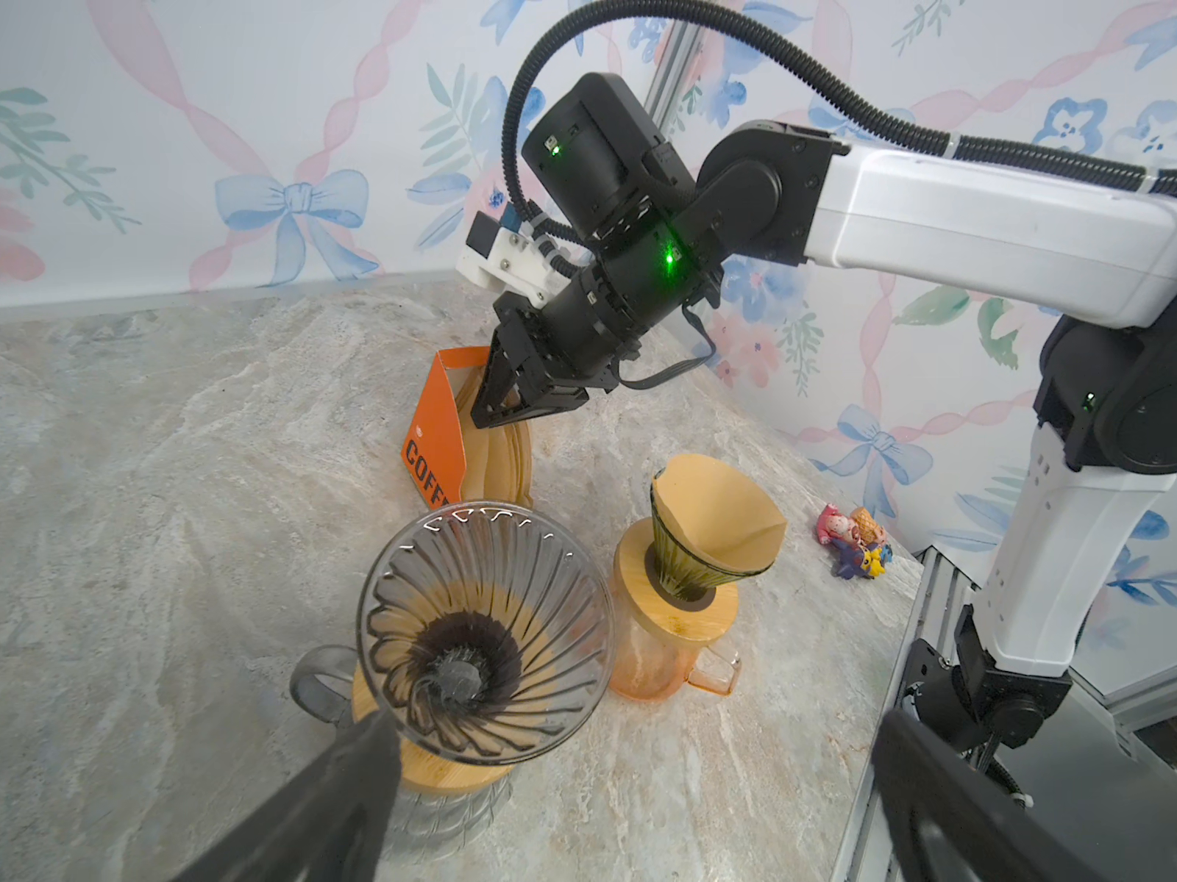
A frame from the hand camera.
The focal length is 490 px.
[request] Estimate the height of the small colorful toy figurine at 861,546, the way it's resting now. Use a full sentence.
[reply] The small colorful toy figurine at 861,546 stands 34 millimeters high.
